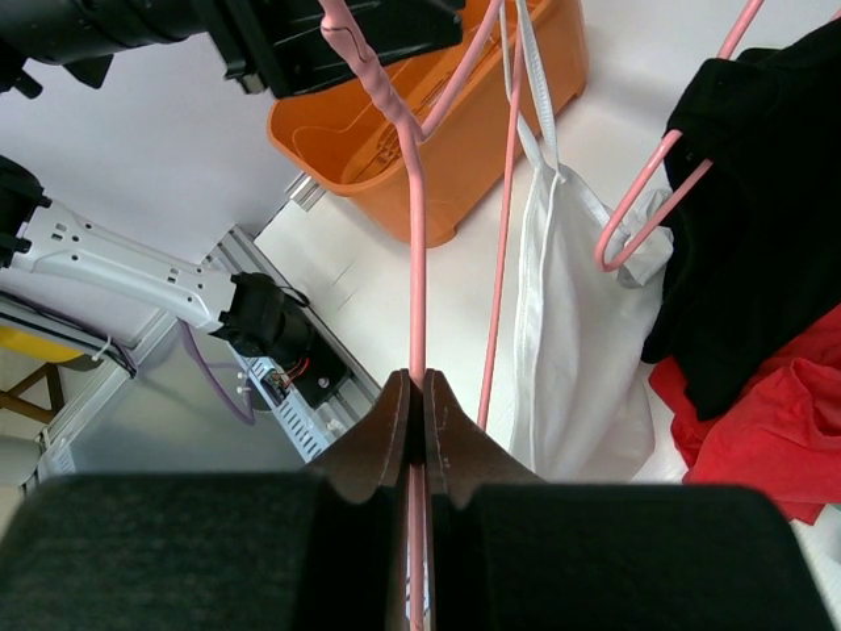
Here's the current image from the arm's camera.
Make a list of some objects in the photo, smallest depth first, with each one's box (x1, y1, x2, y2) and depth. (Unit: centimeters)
1. white cloth bag: [510, 0, 671, 481]; 34.6 cm
2. red cloth: [650, 306, 841, 523]; 36.6 cm
3. orange plastic bin: [268, 0, 587, 247]; 74.0 cm

